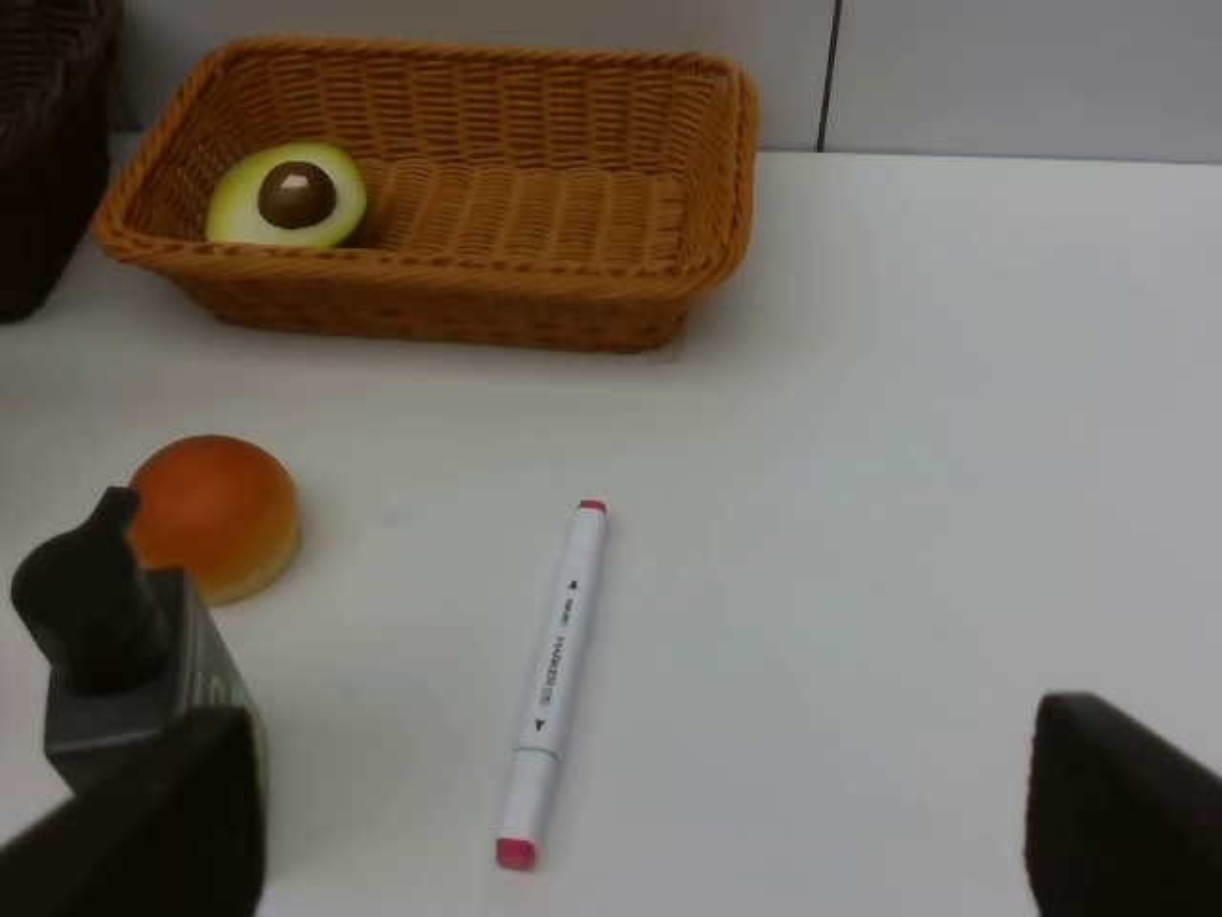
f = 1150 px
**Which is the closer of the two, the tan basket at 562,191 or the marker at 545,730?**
The marker, I think.

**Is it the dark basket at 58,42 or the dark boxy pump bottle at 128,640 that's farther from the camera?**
The dark basket sits farther back.

